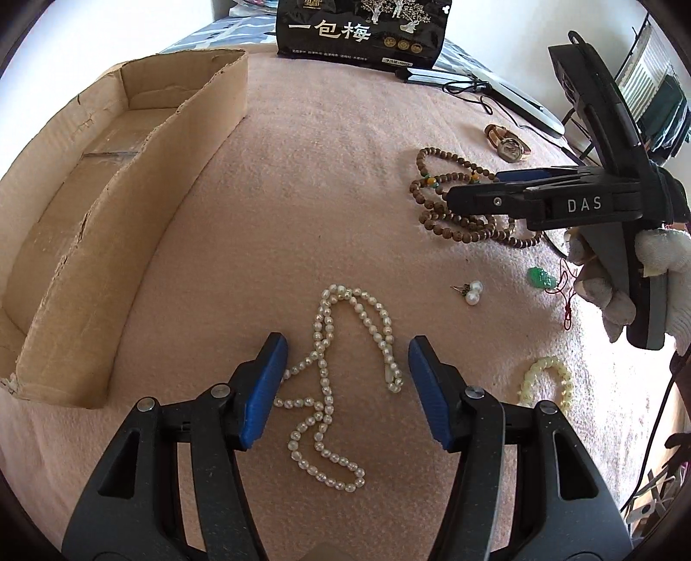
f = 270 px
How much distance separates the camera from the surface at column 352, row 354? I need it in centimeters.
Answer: 12.0 cm
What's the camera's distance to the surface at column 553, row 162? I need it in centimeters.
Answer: 29.8 cm
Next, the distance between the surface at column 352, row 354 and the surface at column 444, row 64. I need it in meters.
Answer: 0.677 m
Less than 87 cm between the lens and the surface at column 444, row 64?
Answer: yes
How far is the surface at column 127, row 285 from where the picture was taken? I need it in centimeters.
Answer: 9.8 cm
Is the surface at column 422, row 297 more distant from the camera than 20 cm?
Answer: no
